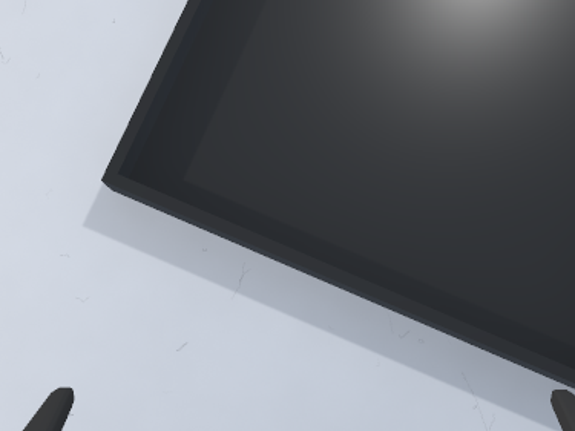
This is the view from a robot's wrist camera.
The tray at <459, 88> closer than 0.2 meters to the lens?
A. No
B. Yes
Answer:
A.
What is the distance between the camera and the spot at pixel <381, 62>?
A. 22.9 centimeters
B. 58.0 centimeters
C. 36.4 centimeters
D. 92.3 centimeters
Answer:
C.
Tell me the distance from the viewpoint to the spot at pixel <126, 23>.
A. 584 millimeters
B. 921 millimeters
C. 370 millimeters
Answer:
C.
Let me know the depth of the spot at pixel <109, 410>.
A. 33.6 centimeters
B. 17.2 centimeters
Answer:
A.
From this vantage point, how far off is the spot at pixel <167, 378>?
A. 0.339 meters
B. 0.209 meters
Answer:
A.
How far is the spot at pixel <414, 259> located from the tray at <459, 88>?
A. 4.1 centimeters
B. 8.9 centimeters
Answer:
B.
